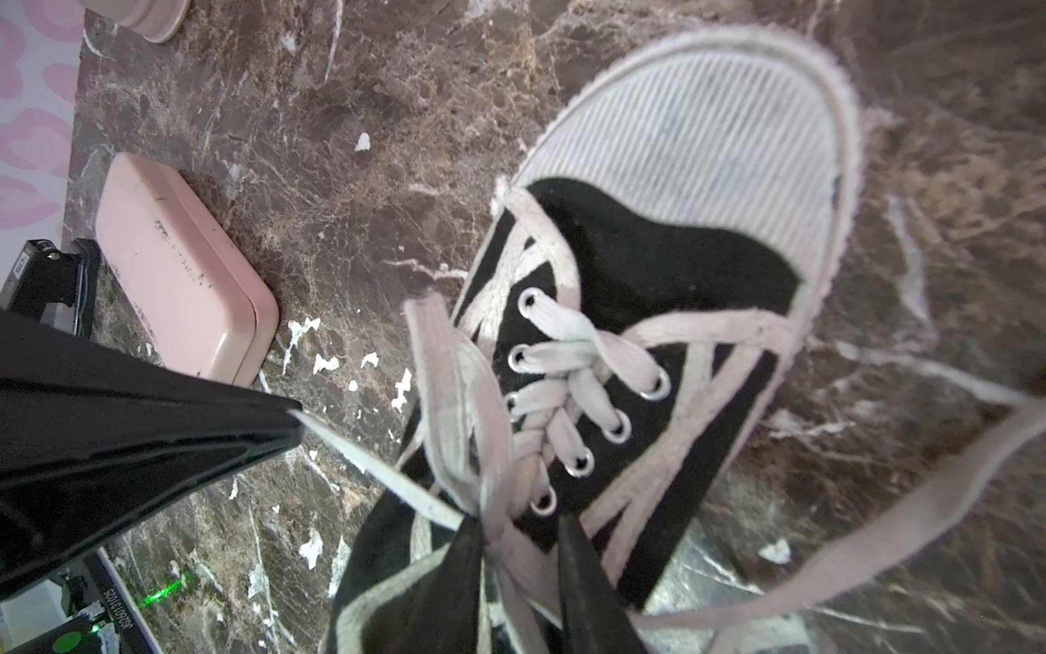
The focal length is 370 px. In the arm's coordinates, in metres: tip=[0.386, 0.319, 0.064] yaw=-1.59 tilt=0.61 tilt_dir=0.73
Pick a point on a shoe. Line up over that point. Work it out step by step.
Shoe: at (604, 364)
Going straight down, the gripper lands at: (518, 537)
Gap right in the image ≈ 0.019 m
Gap up in the image ≈ 0.041 m
Image right, in the arm's axes = (cos(yaw), sin(yaw)) = (cos(-1.59), sin(-1.59)) = (-0.019, -1.000)
Image up, in the arm's axes = (-sin(yaw), cos(yaw)) = (1.000, -0.019)
Move = gap right × image right + gap up × image up = 0.019 × (-0.019, -1.000) + 0.041 × (1.000, -0.019) = (0.041, -0.020) m
Goal = tip + move = (0.386, 0.319) + (0.041, -0.020) = (0.427, 0.299) m
Length of the move = √(0.041² + (-0.020)²) = 0.046 m
Lined up before moving (within 0.02 m)? 0.046 ≥ 0.02, so no
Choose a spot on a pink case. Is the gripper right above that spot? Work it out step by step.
Pink case: at (201, 298)
Going straight down, the gripper lands at: (518, 537)
Gap right in the image ≈ -0.201 m
Gap up in the image ≈ 0.062 m
Image right, in the arm's axes = (cos(yaw), sin(yaw)) = (cos(-1.59), sin(-1.59)) = (-0.019, -1.000)
Image up, in the arm's axes = (-sin(yaw), cos(yaw)) = (1.000, -0.019)
Move = gap right × image right + gap up × image up = -0.201 × (-0.019, -1.000) + 0.062 × (1.000, -0.019) = (0.066, 0.200) m
Goal = tip + move = (0.386, 0.319) + (0.066, 0.200) = (0.452, 0.519) m
Length of the move = √(0.066² + 0.200²) = 0.211 m
Lined up (within 0.02 m)? 0.211 ≥ 0.02, so no
